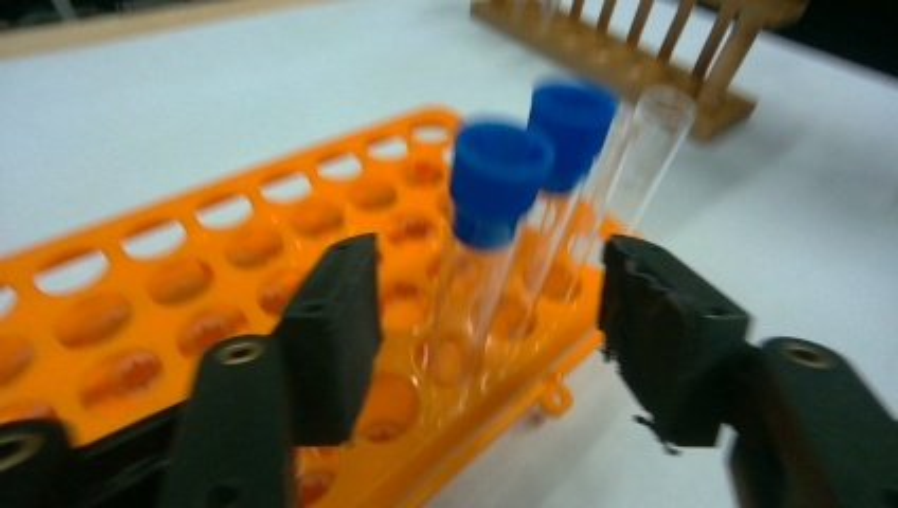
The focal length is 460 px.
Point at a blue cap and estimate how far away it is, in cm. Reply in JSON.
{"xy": [503, 159], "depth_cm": 7.6}
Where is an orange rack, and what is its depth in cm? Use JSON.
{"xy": [176, 278], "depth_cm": 13.7}
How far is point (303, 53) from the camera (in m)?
0.342
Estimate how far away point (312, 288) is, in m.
0.078
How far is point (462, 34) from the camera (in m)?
0.393
